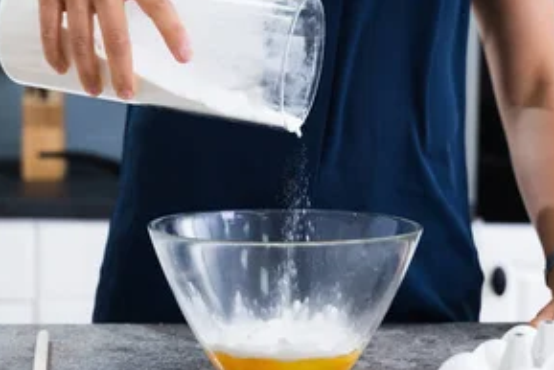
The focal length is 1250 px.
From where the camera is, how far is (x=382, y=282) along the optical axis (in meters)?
0.96

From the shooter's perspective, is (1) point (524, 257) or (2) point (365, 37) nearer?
(2) point (365, 37)

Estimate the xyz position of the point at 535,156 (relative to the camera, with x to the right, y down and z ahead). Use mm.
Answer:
(272, -30, 1318)

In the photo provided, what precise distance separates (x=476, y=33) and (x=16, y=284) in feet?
3.02

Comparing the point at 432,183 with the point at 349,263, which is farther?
the point at 432,183

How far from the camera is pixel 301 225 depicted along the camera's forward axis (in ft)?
3.65

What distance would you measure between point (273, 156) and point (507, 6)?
0.31 meters

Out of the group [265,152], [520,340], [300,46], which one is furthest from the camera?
[265,152]

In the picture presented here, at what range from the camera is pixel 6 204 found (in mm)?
2107

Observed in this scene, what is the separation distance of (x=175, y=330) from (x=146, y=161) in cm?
23

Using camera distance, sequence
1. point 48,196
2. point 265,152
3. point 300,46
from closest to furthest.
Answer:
point 300,46 → point 265,152 → point 48,196

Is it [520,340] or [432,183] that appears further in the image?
[432,183]

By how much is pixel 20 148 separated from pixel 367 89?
5.14 ft

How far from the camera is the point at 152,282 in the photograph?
51.3 inches

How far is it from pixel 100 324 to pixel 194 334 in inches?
4.9

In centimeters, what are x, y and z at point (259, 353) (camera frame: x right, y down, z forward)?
(-1, 13, 93)

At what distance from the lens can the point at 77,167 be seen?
2.65 m

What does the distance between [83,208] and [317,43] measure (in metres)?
1.15

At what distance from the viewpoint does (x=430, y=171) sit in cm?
133

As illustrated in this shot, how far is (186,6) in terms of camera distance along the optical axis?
91cm

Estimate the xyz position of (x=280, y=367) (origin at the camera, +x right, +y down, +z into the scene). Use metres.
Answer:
(0.00, 0.14, 0.94)

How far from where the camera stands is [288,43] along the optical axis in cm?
95

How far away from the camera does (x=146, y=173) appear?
4.30 ft
